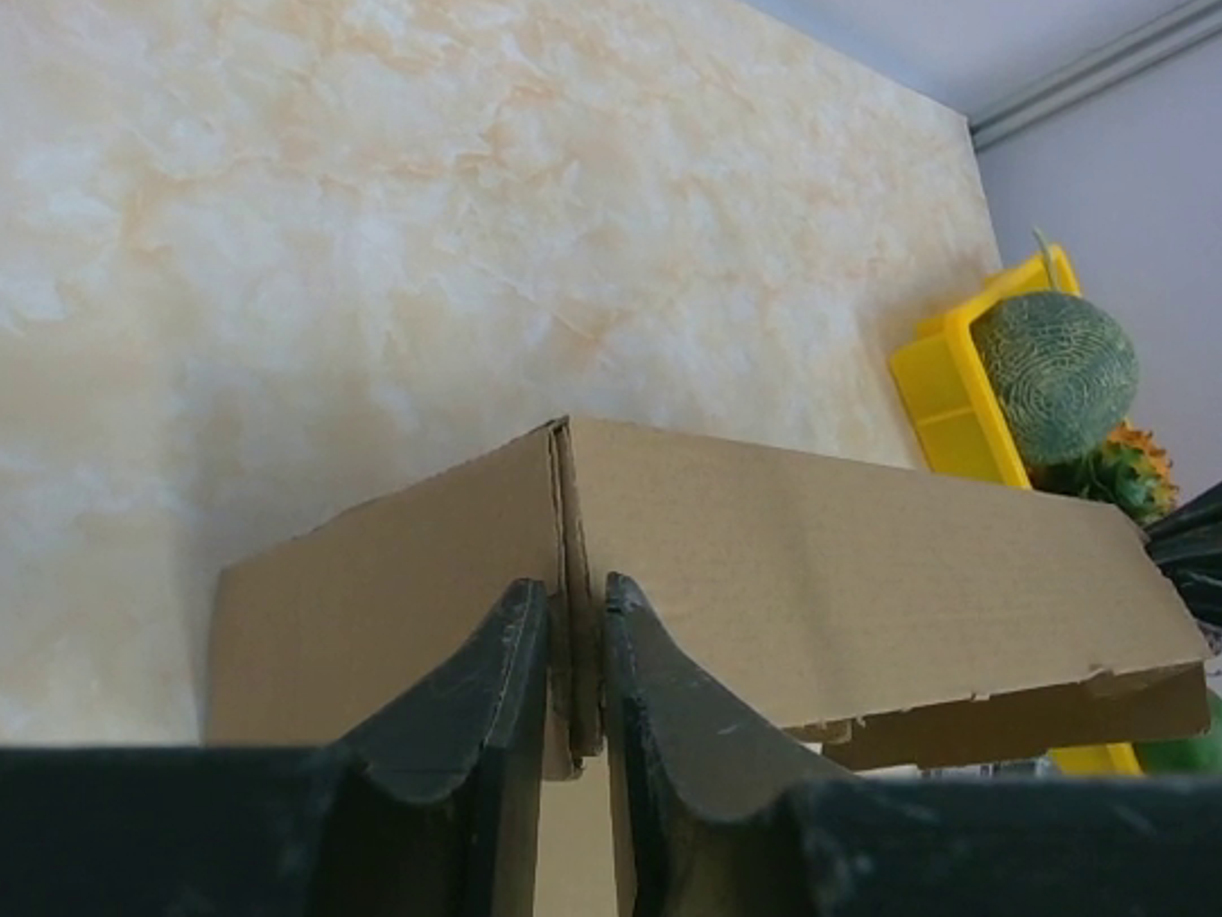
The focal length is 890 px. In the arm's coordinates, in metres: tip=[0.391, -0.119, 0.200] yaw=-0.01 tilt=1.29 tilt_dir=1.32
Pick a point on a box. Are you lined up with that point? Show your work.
Box: pixel (924, 619)
Where the gripper would land if lowered vertically: (572, 600)
Error right in the image ≈ 0.105 m
Error up in the image ≈ 0.009 m (as if seen from straight overhead; perspective puts the point's pixel below the landing spot)
Image right, in the arm's axes = (cos(yaw), sin(yaw)) = (cos(-0.01), sin(-0.01)) = (1.000, -0.010)
Image up, in the arm's axes = (-sin(yaw), cos(yaw)) = (0.010, 1.000)
Move = error right × image right + error up × image up = 0.105 × (1.000, -0.010) + 0.009 × (0.010, 1.000) = (0.105, 0.008) m
Target = tip + move = (0.391, -0.119) + (0.105, 0.008) = (0.496, -0.111) m
Length of the move = √(0.105² + 0.008²) = 0.105 m
Lined up (within 0.02 m)? 0.105 ≥ 0.02, so no
